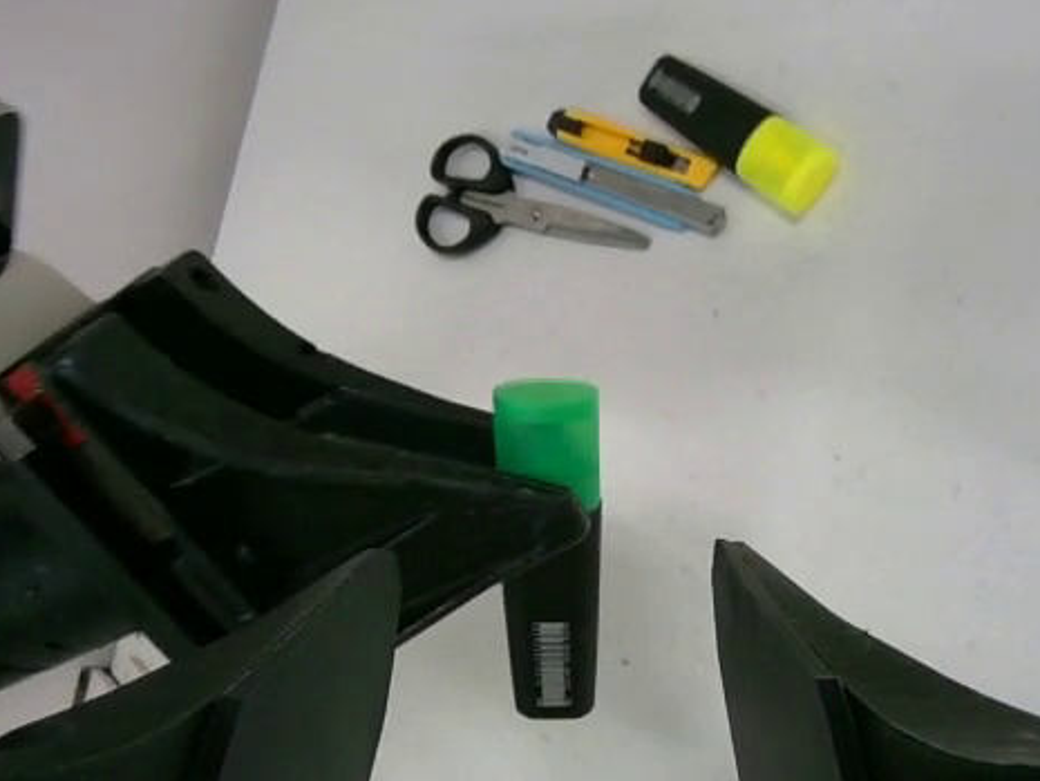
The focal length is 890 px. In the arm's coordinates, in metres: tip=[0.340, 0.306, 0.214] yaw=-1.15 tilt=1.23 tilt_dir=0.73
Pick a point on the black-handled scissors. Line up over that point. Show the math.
Black-handled scissors: at (484, 198)
Where the gripper would land: (946, 610)
Error right in the picture ≈ -0.202 m
Error up in the picture ≈ 0.216 m
Picture right, in the arm's axes = (cos(yaw), sin(yaw)) = (cos(-1.15), sin(-1.15)) = (0.408, -0.913)
Picture up, in the arm's axes = (-sin(yaw), cos(yaw)) = (0.913, 0.408)
Move = error right · picture right + error up · picture up = -0.202 · (0.408, -0.913) + 0.216 · (0.913, 0.408) = (0.115, 0.273) m
Goal = tip + move = (0.340, 0.306) + (0.115, 0.273) = (0.455, 0.579) m
Length of the move = √(0.115² + 0.273²) = 0.296 m
Lined up to begin with (within 0.02 m)? 0.296 ≥ 0.02, so no
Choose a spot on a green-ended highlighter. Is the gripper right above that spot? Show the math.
Green-ended highlighter: at (544, 419)
Where the gripper would land: (946, 610)
Error right in the picture ≈ -0.037 m
Error up in the picture ≈ 0.040 m
Picture right, in the arm's axes = (cos(yaw), sin(yaw)) = (cos(-1.15), sin(-1.15)) = (0.408, -0.913)
Picture up, in the arm's axes = (-sin(yaw), cos(yaw)) = (0.913, 0.408)
Move = error right · picture right + error up · picture up = -0.037 · (0.408, -0.913) + 0.040 · (0.913, 0.408) = (0.021, 0.050) m
Goal = tip + move = (0.340, 0.306) + (0.021, 0.050) = (0.361, 0.356) m
Length of the move = √(0.021² + 0.050²) = 0.054 m
Lined up (within 0.02 m)? 0.054 ≥ 0.02, so no
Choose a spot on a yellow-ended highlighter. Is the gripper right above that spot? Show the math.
Yellow-ended highlighter: at (763, 146)
Where the gripper would land: (946, 610)
Error right in the picture ≈ -0.040 m
Error up in the picture ≈ 0.173 m
Picture right, in the arm's axes = (cos(yaw), sin(yaw)) = (cos(-1.15), sin(-1.15)) = (0.408, -0.913)
Picture up, in the arm's axes = (-sin(yaw), cos(yaw)) = (0.913, 0.408)
Move = error right · picture right + error up · picture up = -0.040 · (0.408, -0.913) + 0.173 · (0.913, 0.408) = (0.142, 0.107) m
Goal = tip + move = (0.340, 0.306) + (0.142, 0.107) = (0.482, 0.413) m
Length of the move = √(0.142² + 0.107²) = 0.178 m
Lined up (within 0.02 m)? 0.178 ≥ 0.02, so no
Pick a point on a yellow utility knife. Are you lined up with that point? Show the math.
Yellow utility knife: at (584, 130)
Where the gripper would land: (946, 610)
Error right in the picture ≈ -0.135 m
Error up in the picture ≈ 0.225 m
Picture right, in the arm's axes = (cos(yaw), sin(yaw)) = (cos(-1.15), sin(-1.15)) = (0.408, -0.913)
Picture up, in the arm's axes = (-sin(yaw), cos(yaw)) = (0.913, 0.408)
Move = error right · picture right + error up · picture up = -0.135 · (0.408, -0.913) + 0.225 · (0.913, 0.408) = (0.150, 0.215) m
Goal = tip + move = (0.340, 0.306) + (0.150, 0.215) = (0.490, 0.521) m
Length of the move = √(0.150² + 0.215²) = 0.262 m
Lined up (within 0.02 m)? 0.262 ≥ 0.02, so no
